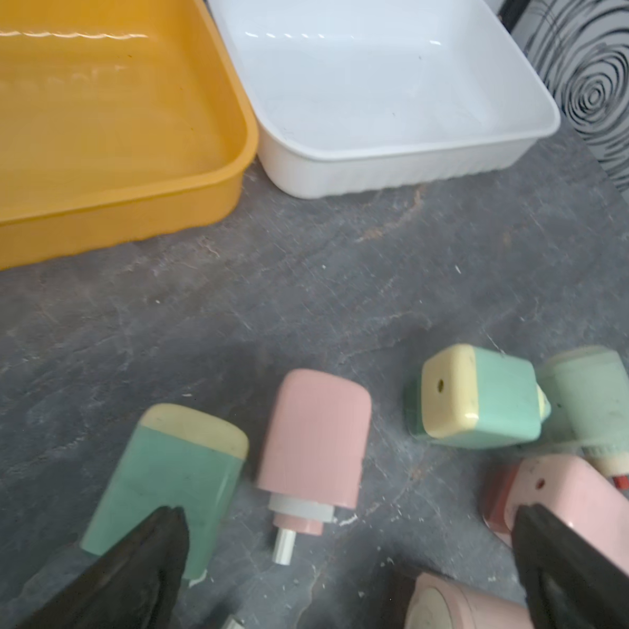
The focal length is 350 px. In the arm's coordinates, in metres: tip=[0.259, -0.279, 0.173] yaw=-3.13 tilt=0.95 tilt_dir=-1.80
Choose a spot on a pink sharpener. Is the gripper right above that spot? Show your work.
Pink sharpener: at (316, 438)
Spot straight below the gripper: (290, 510)
Offset right in the picture: about 0.011 m
Offset up in the picture: about 0.031 m
Picture right, in the arm's axes = (cos(yaw), sin(yaw)) = (cos(-3.13), sin(-3.13)) = (-1.000, -0.012)
Picture up, in the arm's axes = (-sin(yaw), cos(yaw)) = (0.012, -1.000)
Move = offset right * picture right + offset up * picture up = 0.011 * (-1.000, -0.012) + 0.031 * (0.012, -1.000) = (-0.011, -0.031) m
Goal = tip + move = (0.259, -0.279) + (-0.011, -0.031) = (0.248, -0.310) m
Length of the move = sqrt((-0.011)^2 + (-0.031)^2) = 0.033 m
Lined up (within 0.02 m)? 0.033 >= 0.02, so no
